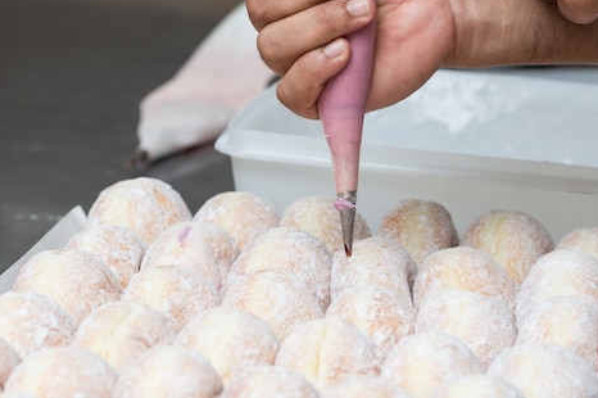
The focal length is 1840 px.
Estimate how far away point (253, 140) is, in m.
1.515
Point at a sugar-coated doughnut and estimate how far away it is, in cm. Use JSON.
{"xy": [69, 280], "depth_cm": 126.2}
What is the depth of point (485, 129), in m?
1.704
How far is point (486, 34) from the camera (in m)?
1.434
